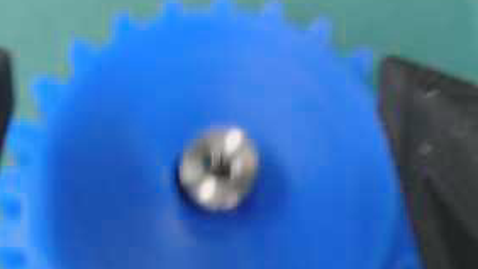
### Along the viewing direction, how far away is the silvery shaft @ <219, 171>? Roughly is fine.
~17 cm

